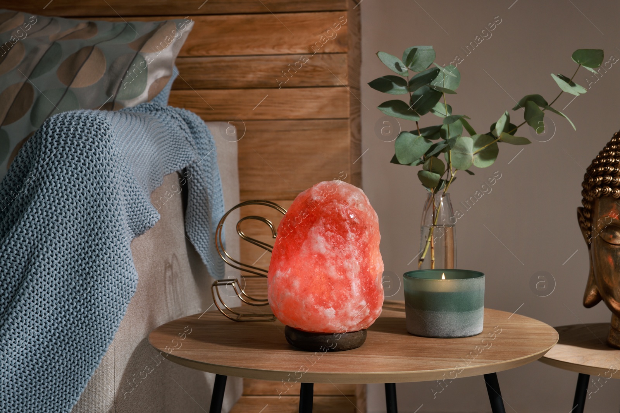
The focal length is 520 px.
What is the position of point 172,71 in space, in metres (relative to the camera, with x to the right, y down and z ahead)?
(-0.30, -0.30, 1.14)

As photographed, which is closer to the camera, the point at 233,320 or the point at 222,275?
the point at 233,320

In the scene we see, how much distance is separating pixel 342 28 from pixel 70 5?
763 mm

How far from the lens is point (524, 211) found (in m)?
1.40

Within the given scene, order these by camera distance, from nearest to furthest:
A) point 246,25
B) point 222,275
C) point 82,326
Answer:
point 82,326
point 222,275
point 246,25

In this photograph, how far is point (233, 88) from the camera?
55.1 inches

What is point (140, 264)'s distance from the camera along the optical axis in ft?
2.85

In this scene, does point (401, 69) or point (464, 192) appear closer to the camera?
point (401, 69)

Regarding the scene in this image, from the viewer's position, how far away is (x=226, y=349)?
67 cm

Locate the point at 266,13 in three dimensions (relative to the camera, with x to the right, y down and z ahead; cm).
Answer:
(-11, -51, 137)

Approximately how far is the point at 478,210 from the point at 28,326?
1.11 metres

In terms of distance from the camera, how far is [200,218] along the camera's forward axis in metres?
1.07

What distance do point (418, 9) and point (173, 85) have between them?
0.70m

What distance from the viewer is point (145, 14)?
142 centimetres

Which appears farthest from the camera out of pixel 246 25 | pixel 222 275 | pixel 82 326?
pixel 246 25

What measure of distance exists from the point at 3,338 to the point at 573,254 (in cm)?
130

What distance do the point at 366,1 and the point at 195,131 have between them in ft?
2.20

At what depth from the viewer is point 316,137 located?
1.37m

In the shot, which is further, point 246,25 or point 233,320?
point 246,25

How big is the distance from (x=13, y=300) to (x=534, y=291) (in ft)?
4.01

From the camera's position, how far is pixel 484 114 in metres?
1.40

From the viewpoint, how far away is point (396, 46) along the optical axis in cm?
143

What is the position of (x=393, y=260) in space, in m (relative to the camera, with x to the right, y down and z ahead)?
(0.23, 0.15, 1.47)
